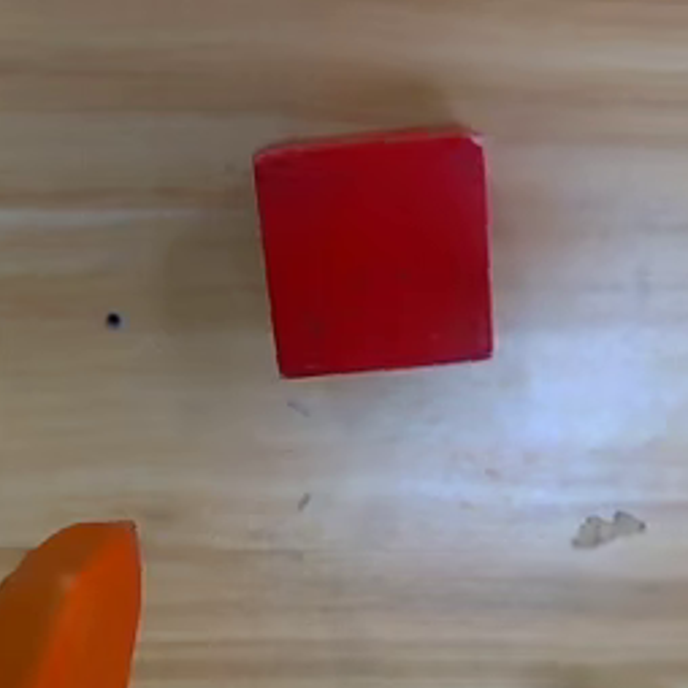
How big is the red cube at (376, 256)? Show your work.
Actual size ~ 4.0 cm
Edges: (366, 137), (387, 367)
Size in pixels = sqrt((387 - 366)**2 + (367 - 137)**2) = 231 px
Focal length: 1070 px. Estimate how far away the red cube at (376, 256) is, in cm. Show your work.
Distance = focal length * actual size / size in pixels = 1070 * 4.0 / 231 = 18.5 cm
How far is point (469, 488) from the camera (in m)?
0.25
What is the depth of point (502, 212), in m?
0.23
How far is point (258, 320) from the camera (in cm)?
23.3
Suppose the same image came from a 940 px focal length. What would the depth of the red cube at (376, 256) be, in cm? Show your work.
Distance = focal length * actual size / size in pixels = 940 * 4.0 / 231 = 16.3 cm
